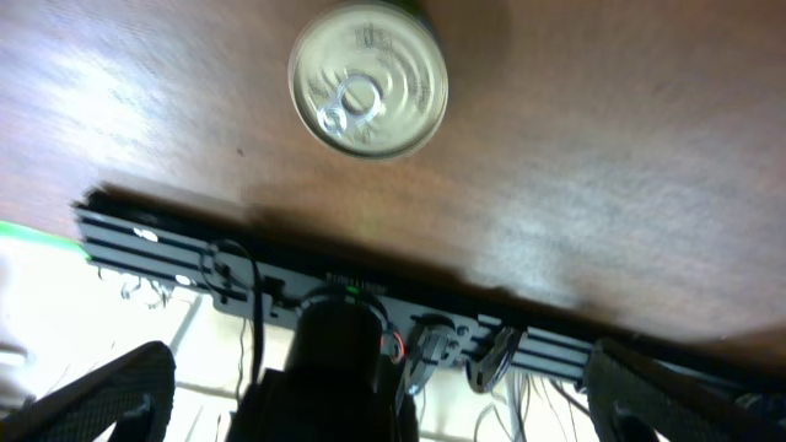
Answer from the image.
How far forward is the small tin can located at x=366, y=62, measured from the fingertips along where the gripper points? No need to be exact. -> I'd say 12 cm.
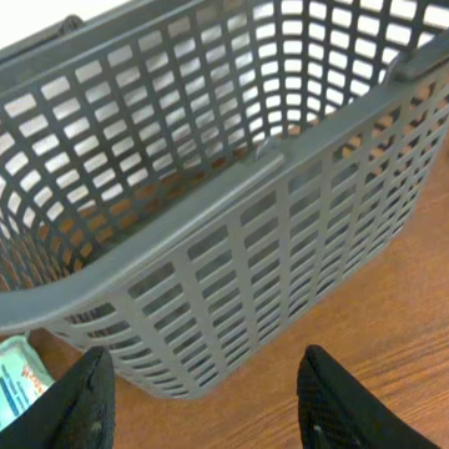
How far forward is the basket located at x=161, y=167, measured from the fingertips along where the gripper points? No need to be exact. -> I'd say 39 cm.
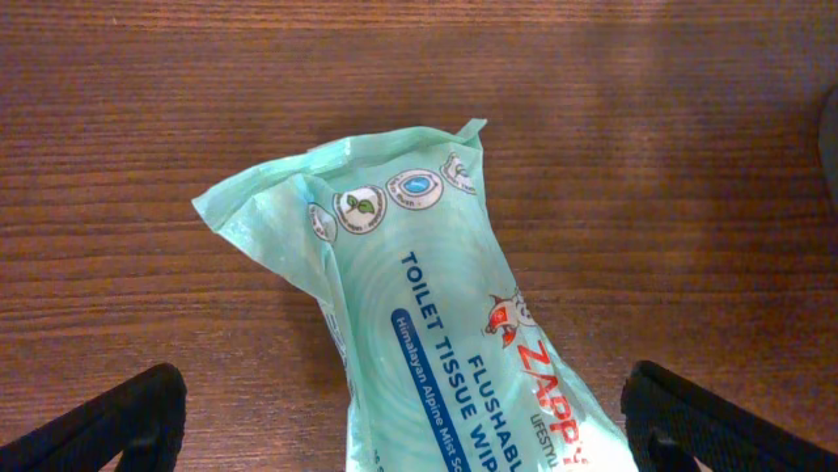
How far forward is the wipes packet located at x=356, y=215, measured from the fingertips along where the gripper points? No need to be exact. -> I'd say 3 cm.
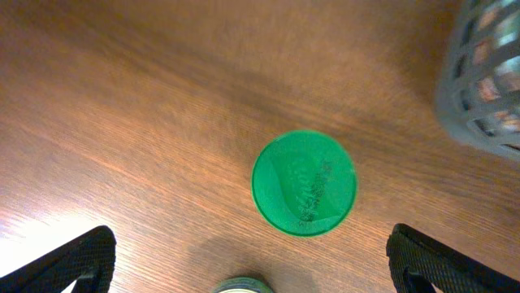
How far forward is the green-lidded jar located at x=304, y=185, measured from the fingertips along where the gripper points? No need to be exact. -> I'd say 6 cm.
